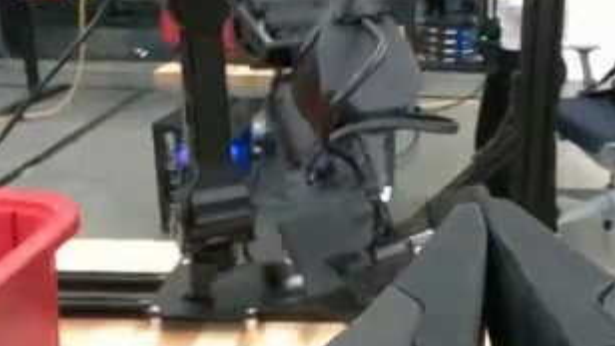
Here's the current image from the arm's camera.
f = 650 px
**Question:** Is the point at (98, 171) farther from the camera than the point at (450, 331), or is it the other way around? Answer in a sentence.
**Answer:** Of the two, the point at (98, 171) and the point at (450, 331), the farther is the point at (98, 171).

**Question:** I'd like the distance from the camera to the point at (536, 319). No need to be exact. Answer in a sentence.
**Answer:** The z-distance from the camera to the point at (536, 319) is 7cm.

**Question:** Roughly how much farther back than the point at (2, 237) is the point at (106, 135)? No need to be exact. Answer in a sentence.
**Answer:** Along the optical axis, the point at (106, 135) is offset behind the point at (2, 237) by 342cm.

